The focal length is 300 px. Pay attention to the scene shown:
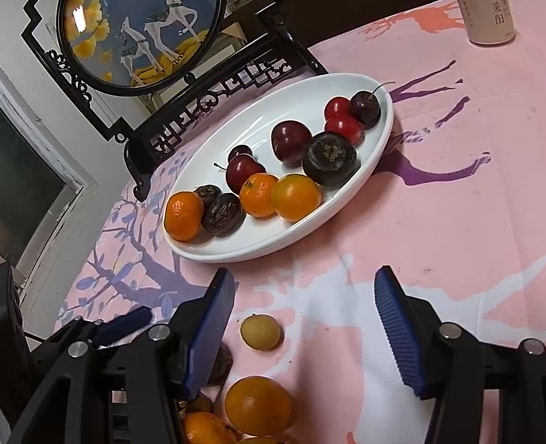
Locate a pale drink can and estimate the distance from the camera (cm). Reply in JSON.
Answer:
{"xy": [483, 6], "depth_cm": 19.9}

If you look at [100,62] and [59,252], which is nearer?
[100,62]

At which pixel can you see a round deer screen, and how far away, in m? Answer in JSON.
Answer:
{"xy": [139, 10], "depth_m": 0.362}

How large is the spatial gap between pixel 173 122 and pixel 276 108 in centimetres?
23.9

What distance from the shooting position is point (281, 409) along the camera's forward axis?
134mm

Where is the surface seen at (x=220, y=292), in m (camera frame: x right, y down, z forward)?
(-0.019, 0.026, 0.107)

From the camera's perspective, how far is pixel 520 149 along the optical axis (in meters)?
0.15

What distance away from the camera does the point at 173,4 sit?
368 millimetres

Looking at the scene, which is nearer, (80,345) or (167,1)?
(80,345)

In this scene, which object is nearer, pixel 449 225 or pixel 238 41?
pixel 449 225

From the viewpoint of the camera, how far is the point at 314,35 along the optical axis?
38.97 inches

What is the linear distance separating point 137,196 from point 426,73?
1.608ft

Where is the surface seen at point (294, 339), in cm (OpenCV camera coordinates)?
(1.2, 7.5, 18.0)

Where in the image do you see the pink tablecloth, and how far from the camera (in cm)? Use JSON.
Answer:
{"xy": [531, 170], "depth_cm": 13.9}

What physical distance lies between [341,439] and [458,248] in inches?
4.92

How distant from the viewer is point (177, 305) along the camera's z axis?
268mm

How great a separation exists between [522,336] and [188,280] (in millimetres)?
268

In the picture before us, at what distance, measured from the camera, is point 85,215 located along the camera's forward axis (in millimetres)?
1192

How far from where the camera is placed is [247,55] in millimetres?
437

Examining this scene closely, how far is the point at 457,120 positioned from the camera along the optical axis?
203 mm
